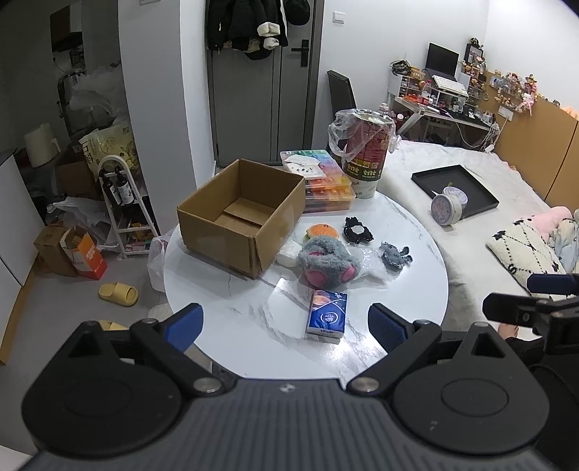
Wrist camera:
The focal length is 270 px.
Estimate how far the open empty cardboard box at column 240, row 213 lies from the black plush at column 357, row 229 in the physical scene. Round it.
~0.25 meters.
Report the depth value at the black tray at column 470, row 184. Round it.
~1.23 meters.
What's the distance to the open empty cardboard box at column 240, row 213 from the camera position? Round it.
~0.56 meters.
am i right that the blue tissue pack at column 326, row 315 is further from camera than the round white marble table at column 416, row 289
Nope.
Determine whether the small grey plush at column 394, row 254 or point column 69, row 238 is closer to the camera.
The small grey plush at column 394, row 254.
